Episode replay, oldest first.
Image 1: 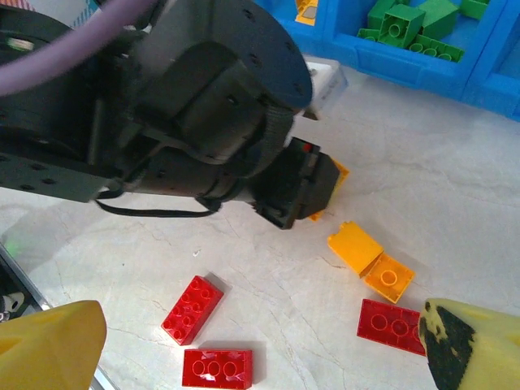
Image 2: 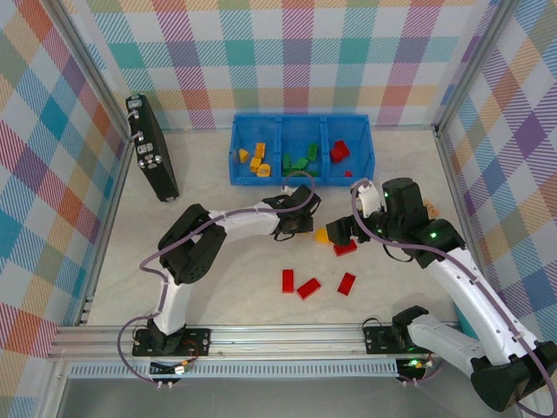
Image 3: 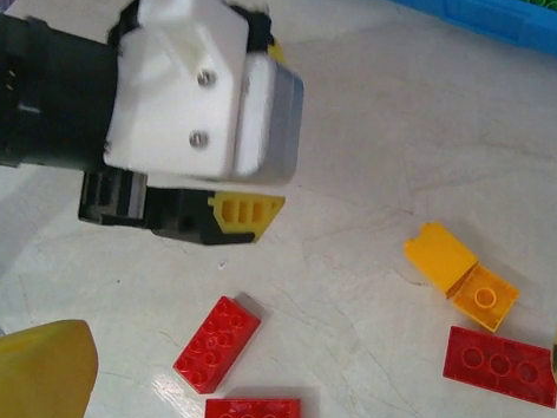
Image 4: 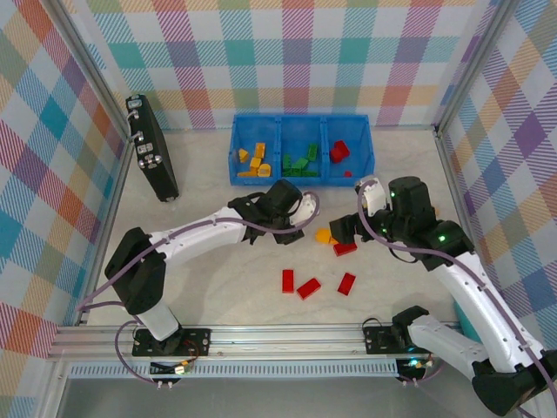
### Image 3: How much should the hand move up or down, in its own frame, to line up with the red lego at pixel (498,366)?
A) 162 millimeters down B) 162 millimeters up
A) 162 millimeters down

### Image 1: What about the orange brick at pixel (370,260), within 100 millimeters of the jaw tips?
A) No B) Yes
A) No

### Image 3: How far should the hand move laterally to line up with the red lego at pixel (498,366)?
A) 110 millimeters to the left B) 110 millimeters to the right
B) 110 millimeters to the right

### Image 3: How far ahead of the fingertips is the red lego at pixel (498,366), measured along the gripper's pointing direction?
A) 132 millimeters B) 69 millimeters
A) 132 millimeters

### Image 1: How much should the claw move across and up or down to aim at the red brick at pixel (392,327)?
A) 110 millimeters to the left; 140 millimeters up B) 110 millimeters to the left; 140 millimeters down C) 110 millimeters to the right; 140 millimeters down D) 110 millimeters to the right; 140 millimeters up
C) 110 millimeters to the right; 140 millimeters down

